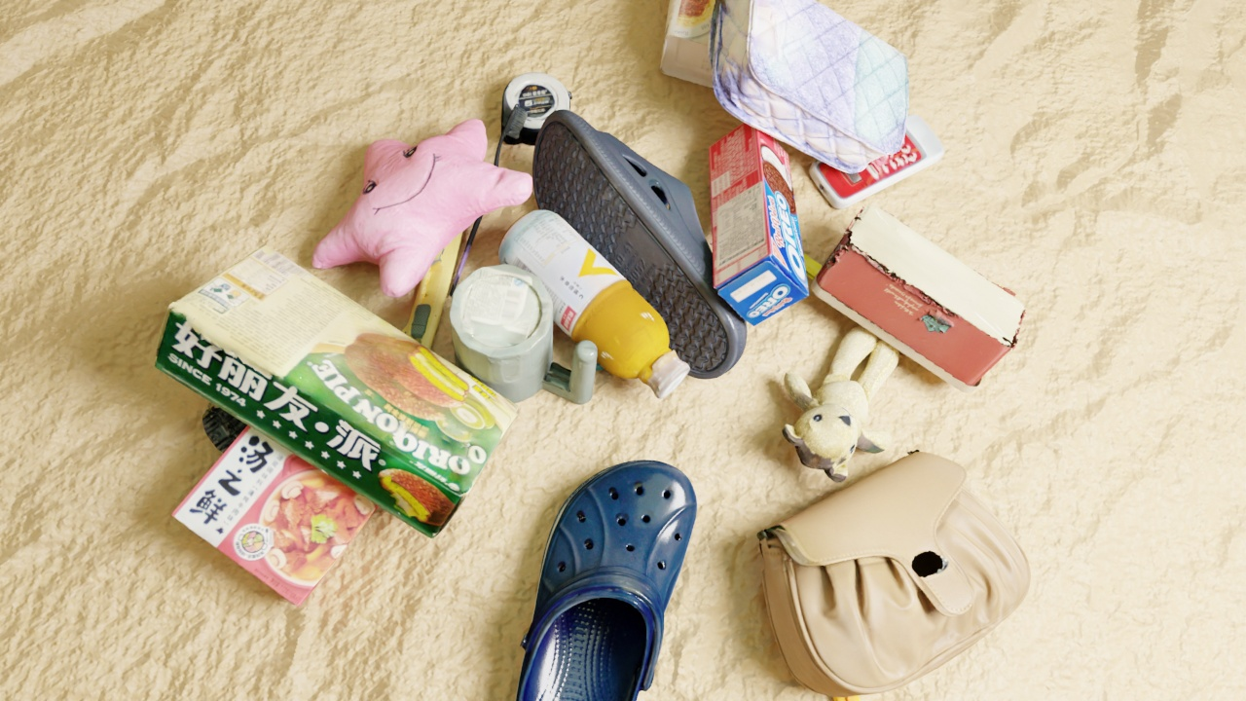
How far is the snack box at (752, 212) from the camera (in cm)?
75.9
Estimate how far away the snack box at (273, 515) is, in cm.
67.1
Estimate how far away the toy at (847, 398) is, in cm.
75.1
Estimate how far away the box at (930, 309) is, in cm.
77.2
